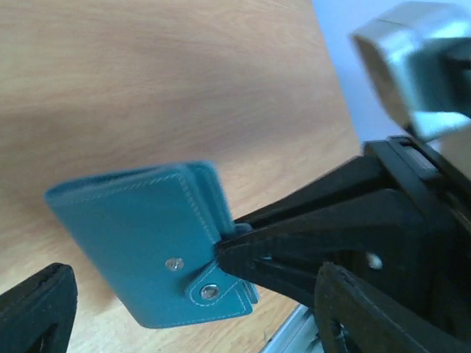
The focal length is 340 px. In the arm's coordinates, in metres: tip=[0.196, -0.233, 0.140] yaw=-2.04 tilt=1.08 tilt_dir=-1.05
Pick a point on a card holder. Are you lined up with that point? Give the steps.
Card holder: at (149, 226)
Going straight down, the gripper lands at: (20, 287)
Error right in the picture ≈ 0.017 m
Error up in the picture ≈ 0.026 m
Picture right, in the arm's axes = (cos(yaw), sin(yaw)) = (cos(-2.04), sin(-2.04)) = (-0.452, -0.892)
Picture up, in the arm's axes = (-sin(yaw), cos(yaw)) = (0.892, -0.452)
Move = error right × picture right + error up × picture up = 0.017 × (-0.452, -0.892) + 0.026 × (0.892, -0.452) = (0.016, -0.027) m
Target = tip + move = (0.196, -0.233) + (0.016, -0.027) = (0.212, -0.260) m
Length of the move = √(0.016² + (-0.027)²) = 0.031 m
Lined up (within 0.02 m)? 0.031 ≥ 0.02, so no
